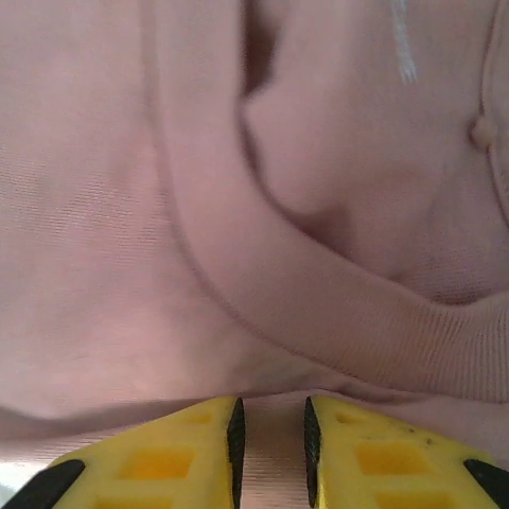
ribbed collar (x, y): (357, 318)
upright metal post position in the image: No upright metal post in view
